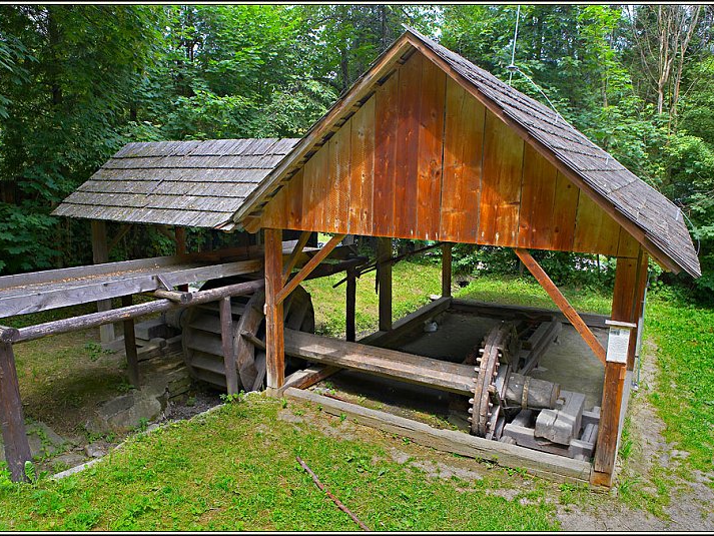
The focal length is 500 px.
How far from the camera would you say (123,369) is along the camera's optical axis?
840 centimetres

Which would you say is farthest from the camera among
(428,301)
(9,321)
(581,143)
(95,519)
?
(428,301)

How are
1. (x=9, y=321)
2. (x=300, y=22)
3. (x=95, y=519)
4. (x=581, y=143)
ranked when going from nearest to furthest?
(x=95, y=519), (x=581, y=143), (x=9, y=321), (x=300, y=22)

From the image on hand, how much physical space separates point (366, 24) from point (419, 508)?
16971 millimetres

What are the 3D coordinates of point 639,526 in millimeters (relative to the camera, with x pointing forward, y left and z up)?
(4224, -2332, -2137)

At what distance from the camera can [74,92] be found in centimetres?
958

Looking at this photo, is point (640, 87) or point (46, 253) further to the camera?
point (640, 87)

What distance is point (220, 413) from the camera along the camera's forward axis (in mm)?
6064

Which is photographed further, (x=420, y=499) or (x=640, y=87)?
(x=640, y=87)

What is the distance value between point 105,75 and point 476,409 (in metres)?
9.56

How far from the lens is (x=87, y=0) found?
395cm

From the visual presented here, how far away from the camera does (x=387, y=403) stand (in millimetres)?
6793

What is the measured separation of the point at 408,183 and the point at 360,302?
870 cm

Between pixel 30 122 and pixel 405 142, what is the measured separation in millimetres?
8807

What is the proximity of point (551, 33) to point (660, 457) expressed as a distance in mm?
14057

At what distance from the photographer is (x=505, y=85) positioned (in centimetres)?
654

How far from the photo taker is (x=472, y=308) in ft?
34.9

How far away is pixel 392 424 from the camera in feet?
19.0

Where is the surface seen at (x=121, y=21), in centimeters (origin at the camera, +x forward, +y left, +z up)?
(830, 395, 413)

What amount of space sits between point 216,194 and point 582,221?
5389 mm

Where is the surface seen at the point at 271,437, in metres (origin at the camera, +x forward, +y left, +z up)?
(5.57, 0.95, -1.89)

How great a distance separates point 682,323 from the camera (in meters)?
11.4

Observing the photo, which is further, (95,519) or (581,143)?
(581,143)
